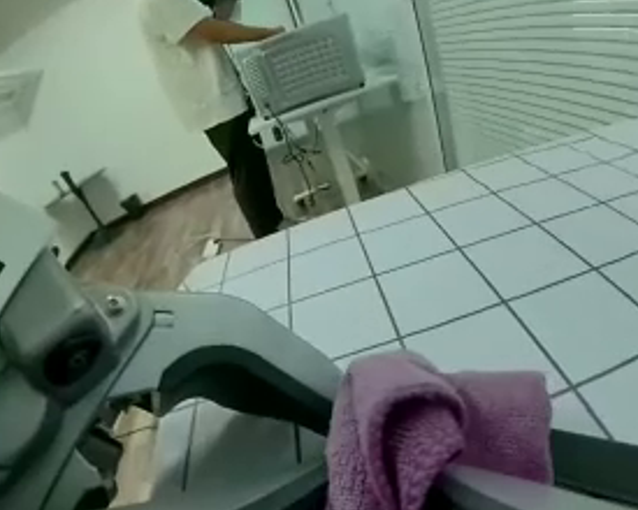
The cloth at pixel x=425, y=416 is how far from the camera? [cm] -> The camera is 8.7 cm from the cloth at pixel x=425, y=416.
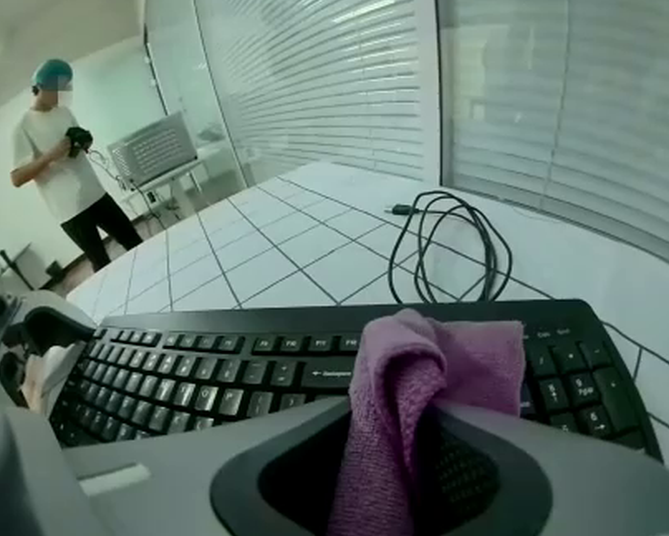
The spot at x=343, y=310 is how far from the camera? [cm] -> The camera is 16.9 cm from the spot at x=343, y=310.
